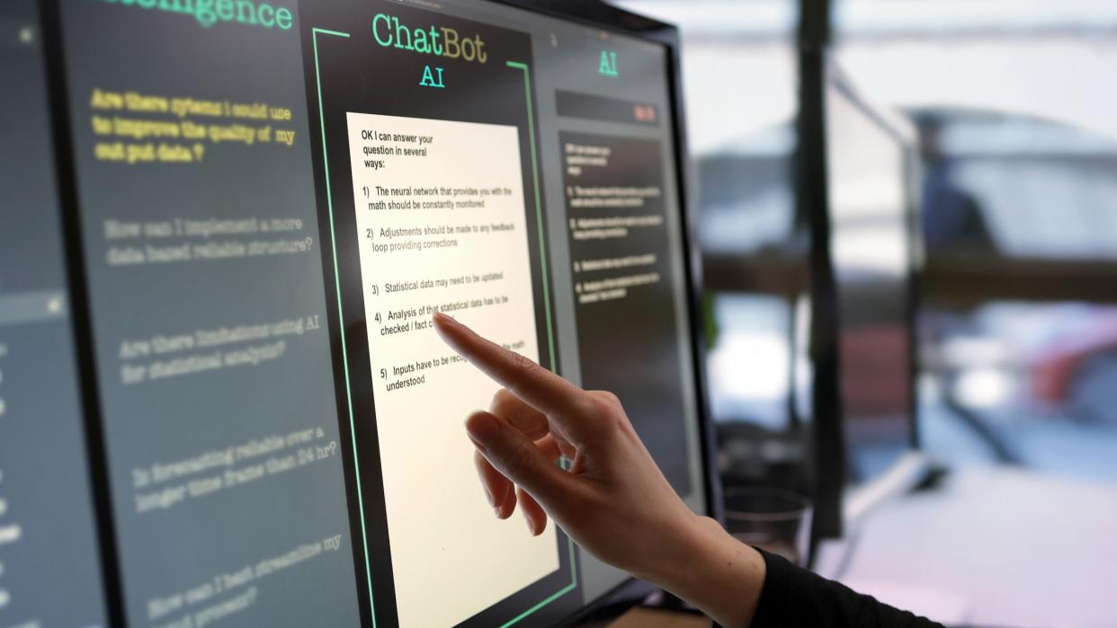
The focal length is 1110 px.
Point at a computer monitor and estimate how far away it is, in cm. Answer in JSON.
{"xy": [871, 287], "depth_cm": 86.1}
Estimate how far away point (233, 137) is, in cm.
33.2
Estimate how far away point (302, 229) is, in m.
0.349
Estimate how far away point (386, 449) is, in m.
0.372
